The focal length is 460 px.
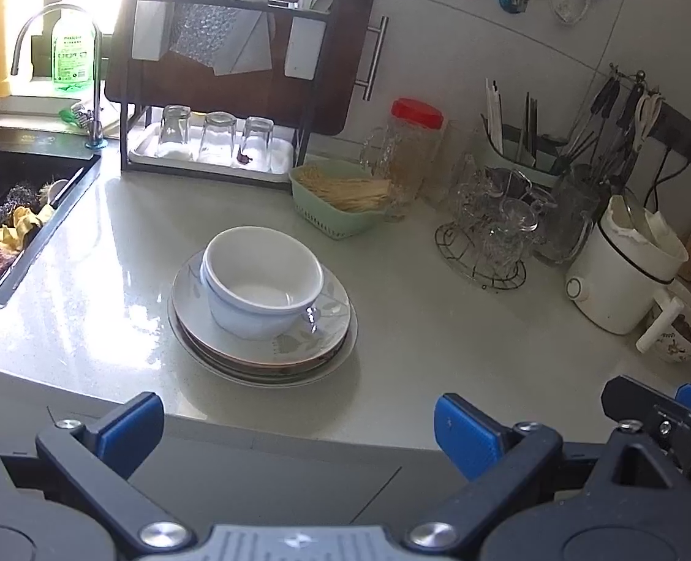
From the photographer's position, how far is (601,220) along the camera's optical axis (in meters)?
0.698

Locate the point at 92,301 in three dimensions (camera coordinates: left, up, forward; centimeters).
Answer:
(28.3, -2.3, 46.0)

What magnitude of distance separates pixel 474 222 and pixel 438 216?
13.3 cm

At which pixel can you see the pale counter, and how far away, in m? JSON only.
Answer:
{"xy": [105, 275], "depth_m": 0.497}

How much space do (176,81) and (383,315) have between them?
50.6 centimetres

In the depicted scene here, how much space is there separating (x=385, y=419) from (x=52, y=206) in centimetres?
56.3

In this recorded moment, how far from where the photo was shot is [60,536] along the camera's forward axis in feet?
0.158

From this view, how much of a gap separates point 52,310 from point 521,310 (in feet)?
2.124

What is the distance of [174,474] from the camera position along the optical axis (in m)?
0.442

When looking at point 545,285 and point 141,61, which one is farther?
point 545,285

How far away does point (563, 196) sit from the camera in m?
0.760

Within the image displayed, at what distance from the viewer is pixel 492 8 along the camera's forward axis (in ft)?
2.280

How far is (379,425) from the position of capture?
0.452 metres

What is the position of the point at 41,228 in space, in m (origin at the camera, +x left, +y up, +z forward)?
(0.424, 0.077, 0.540)

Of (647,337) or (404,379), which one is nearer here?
(404,379)

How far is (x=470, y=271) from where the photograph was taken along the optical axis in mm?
714

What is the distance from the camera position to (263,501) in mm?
480

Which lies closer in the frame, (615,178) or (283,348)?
(283,348)

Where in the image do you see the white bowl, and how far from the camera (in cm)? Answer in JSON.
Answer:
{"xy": [263, 283], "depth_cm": 51.5}
